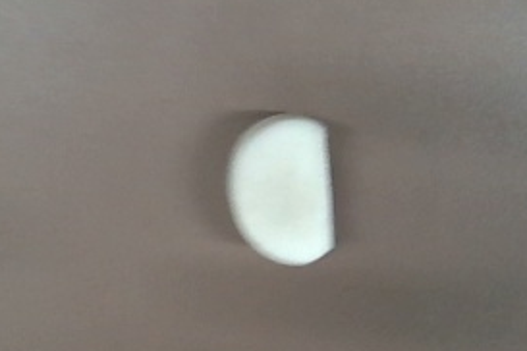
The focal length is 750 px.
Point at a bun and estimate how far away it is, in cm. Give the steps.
Position in the image: (282, 188)
Endpoints: (275, 116), (284, 265)
Span in pixels = sqrt((284 - 275)^2 + (265 - 116)^2) = 149 px
True span: about 6.4 cm
Distance = focal length * true span / span in pixels = 750 * 6.4 / 149 = 32.2 cm
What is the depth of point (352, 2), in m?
0.331
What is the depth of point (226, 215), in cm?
35.4
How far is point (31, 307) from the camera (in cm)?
36.3
